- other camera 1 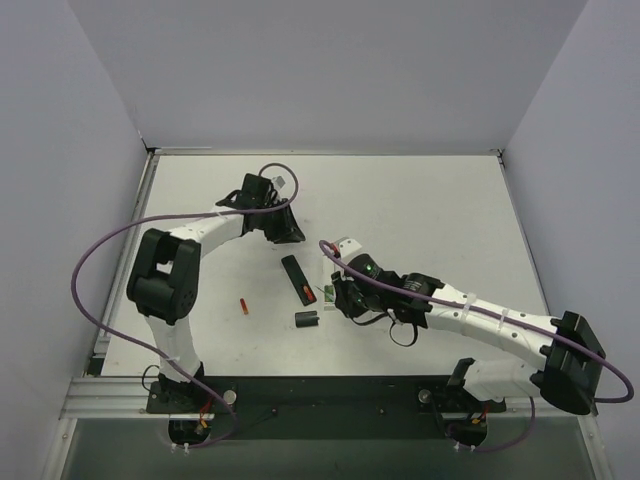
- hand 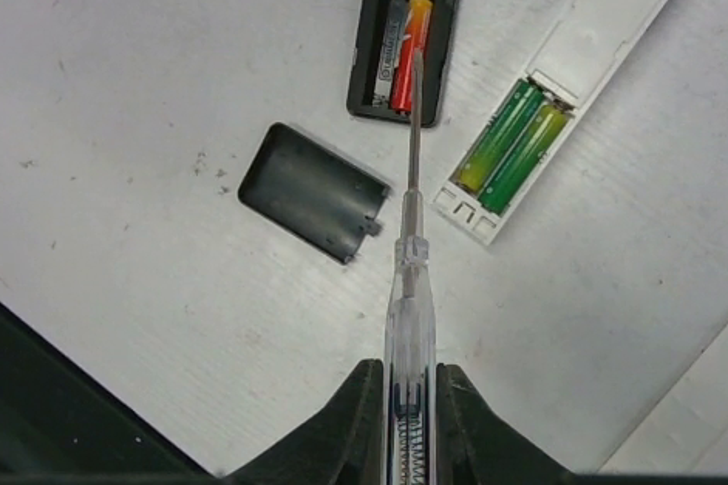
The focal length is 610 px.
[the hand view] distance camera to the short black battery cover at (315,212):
256 millimetres.
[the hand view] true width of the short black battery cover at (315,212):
39 millimetres.
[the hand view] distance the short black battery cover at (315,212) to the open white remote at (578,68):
117 millimetres.
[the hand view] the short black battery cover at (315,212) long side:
61 millimetres.
